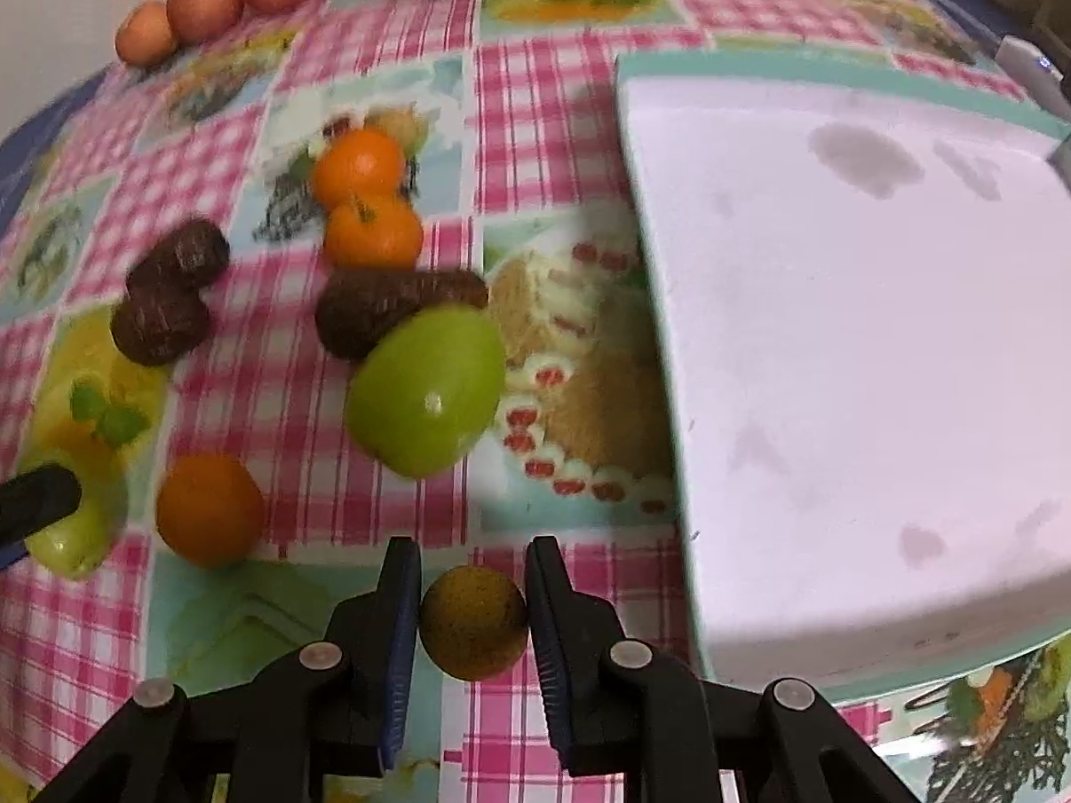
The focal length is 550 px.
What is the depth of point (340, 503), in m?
0.17
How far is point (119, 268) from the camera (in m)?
0.25
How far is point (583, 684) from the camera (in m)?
0.07
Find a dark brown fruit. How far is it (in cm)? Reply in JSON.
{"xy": [379, 314], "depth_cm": 16.3}
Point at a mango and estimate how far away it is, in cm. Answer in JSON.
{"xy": [69, 535], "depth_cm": 14.5}
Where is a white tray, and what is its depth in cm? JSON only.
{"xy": [868, 355], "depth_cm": 14.4}
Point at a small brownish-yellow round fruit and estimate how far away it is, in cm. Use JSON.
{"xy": [473, 622], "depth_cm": 10.8}
